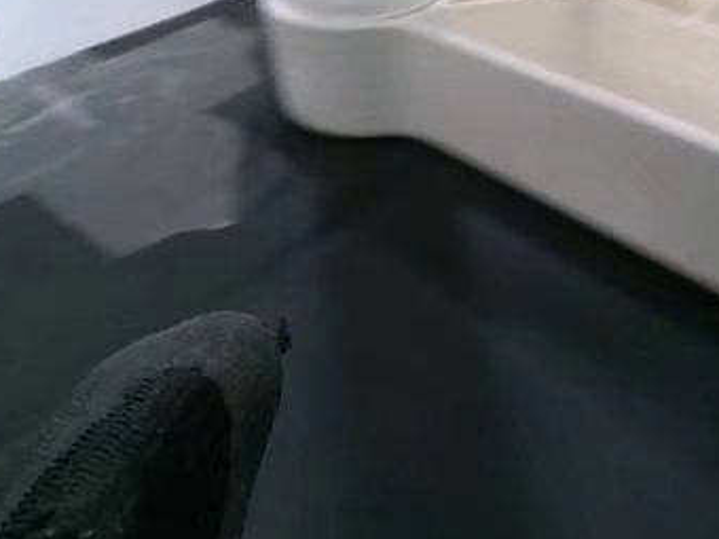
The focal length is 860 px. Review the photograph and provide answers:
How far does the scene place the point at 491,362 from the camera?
7.05 inches

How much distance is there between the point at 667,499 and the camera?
149mm

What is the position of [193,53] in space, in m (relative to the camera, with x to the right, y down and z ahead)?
(-0.055, -0.072, 0.297)

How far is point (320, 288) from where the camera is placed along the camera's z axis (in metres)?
0.204

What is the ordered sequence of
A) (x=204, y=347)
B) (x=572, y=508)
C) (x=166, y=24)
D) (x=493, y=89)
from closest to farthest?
(x=204, y=347)
(x=572, y=508)
(x=493, y=89)
(x=166, y=24)

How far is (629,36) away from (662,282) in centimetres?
6.5

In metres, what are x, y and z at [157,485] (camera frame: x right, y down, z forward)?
(-0.016, 0.017, 0.073)

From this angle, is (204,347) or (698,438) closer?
(204,347)

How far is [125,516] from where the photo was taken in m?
0.069

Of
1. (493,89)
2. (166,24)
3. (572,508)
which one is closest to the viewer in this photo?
(572,508)

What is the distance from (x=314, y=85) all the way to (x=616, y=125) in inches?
3.87

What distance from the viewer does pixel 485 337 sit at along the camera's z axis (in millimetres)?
185

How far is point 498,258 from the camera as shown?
8.05 inches

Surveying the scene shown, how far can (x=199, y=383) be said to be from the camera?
82 millimetres

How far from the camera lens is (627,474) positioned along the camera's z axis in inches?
6.08

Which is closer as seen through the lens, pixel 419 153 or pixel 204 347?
pixel 204 347

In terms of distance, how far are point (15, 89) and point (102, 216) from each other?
0.080m

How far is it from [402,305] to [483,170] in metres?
0.056

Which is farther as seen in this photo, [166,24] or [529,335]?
[166,24]

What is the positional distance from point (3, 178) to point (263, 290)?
9.1 cm

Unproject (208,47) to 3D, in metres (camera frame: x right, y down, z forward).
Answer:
(-0.051, -0.076, 0.300)

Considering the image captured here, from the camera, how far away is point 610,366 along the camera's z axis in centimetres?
17.5

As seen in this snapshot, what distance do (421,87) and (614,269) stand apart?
0.250ft
